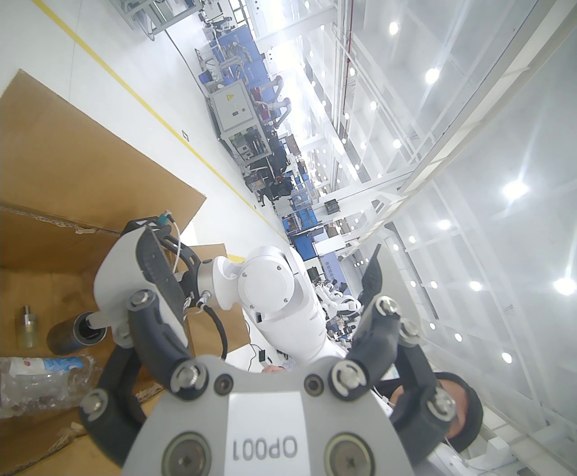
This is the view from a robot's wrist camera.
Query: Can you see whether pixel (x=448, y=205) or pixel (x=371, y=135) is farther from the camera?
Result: Pixel (x=371, y=135)
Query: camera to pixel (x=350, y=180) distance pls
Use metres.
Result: 8.19 meters
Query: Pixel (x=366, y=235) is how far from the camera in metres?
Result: 8.66 meters
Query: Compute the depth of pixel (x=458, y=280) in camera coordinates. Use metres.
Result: 6.44 meters
